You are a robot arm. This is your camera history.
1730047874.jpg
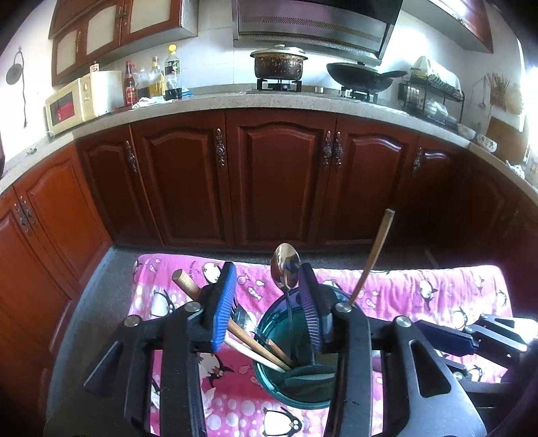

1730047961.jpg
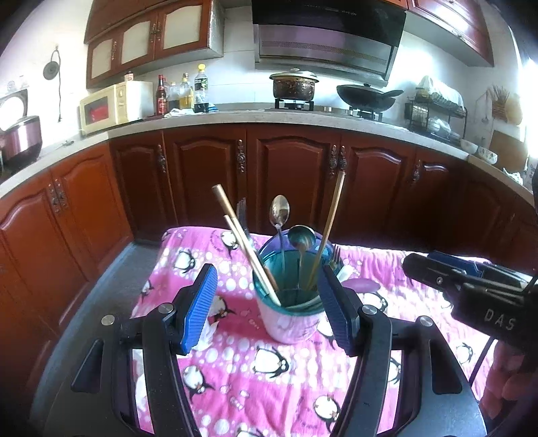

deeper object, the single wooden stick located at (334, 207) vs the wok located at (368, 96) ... the wok
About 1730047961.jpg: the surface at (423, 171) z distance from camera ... 786 mm
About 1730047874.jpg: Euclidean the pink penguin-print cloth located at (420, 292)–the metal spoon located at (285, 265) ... 293 mm
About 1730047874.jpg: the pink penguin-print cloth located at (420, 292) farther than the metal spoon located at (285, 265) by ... 101 mm
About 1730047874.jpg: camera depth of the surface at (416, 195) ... 829 mm
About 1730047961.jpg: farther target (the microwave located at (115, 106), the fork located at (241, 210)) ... the microwave
